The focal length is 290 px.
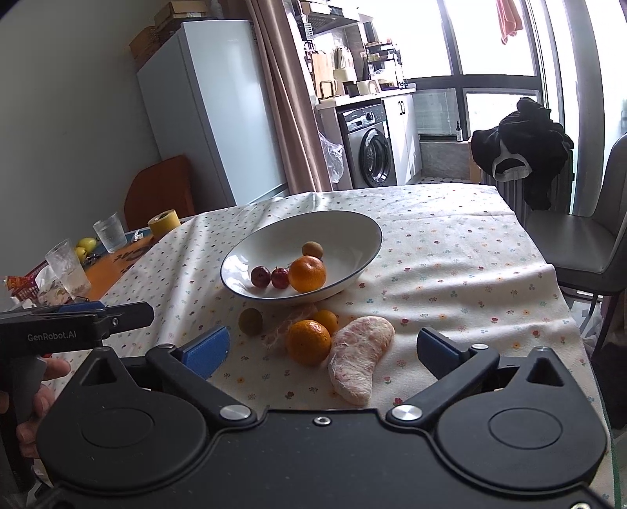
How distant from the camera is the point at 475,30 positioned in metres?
1.726

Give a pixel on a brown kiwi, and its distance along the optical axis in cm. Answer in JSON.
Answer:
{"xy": [251, 322], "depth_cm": 29.7}

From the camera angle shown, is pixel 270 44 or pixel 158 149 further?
pixel 158 149

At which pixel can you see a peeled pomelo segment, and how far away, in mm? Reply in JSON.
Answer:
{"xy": [358, 358], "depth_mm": 231}

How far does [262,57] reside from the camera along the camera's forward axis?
1112 millimetres

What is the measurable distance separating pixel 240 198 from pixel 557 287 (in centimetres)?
117.0

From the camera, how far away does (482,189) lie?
498mm

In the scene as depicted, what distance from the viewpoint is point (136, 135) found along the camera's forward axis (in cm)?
120.4

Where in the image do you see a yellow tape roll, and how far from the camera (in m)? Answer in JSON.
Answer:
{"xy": [163, 222], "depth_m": 0.642}

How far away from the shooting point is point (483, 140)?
102.3 cm

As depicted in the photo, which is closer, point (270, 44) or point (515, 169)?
point (515, 169)

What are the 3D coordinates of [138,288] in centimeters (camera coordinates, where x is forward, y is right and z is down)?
(45.1, -32.9, 5.5)

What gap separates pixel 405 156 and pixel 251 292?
2416 millimetres

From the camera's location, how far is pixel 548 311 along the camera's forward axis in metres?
0.223

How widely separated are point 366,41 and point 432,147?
130.1 centimetres

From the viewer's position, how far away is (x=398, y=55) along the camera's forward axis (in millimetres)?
2228

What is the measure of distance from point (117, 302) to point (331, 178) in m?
1.399

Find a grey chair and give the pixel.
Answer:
(588, 234)

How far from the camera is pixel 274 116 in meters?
1.250

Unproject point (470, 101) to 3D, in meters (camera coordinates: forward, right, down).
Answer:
(2.219, 1.417, -1.483)

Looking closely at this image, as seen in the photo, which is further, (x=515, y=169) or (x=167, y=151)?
(x=167, y=151)

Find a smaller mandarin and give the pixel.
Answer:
(325, 320)

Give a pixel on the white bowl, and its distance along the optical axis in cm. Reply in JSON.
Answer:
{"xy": [364, 230], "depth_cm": 38.4}
